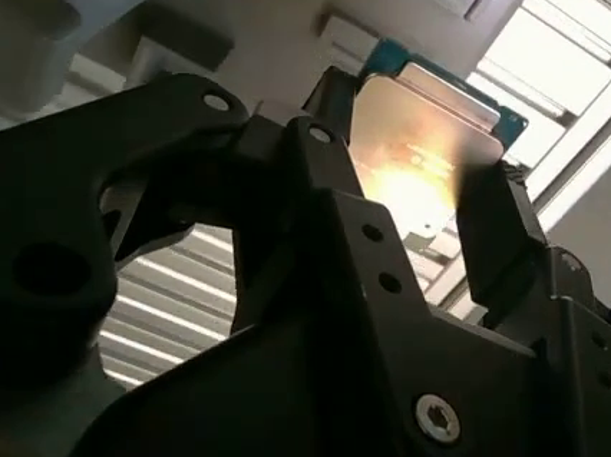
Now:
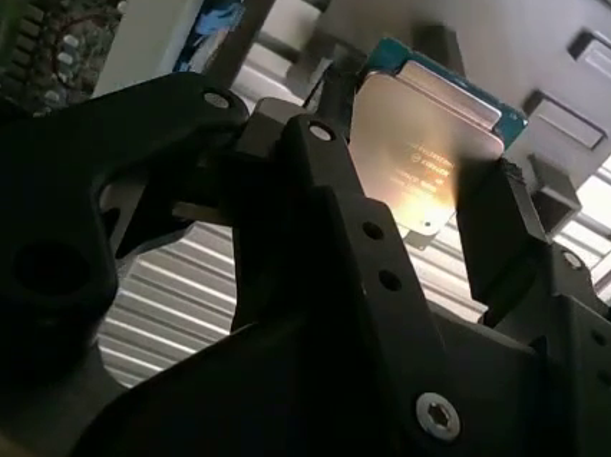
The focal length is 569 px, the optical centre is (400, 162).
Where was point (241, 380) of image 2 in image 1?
on the gripper
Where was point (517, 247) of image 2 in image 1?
on the gripper
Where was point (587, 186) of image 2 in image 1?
hidden
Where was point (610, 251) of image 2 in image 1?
hidden
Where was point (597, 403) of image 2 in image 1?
on the gripper
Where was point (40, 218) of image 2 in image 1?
on the gripper
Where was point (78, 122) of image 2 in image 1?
on the gripper
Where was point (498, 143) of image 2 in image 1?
moved
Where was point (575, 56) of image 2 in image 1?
out of view
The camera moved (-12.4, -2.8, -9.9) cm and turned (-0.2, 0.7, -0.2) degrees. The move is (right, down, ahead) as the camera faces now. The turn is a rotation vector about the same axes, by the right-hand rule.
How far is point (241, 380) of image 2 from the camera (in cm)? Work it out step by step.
Same point in image 1: it moves with the camera, so can't triangulate
Depth by eye ≈ 6.6 cm
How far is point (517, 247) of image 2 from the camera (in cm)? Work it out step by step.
Same point in image 1: it moves with the camera, so can't triangulate
Depth by eye ≈ 12.4 cm
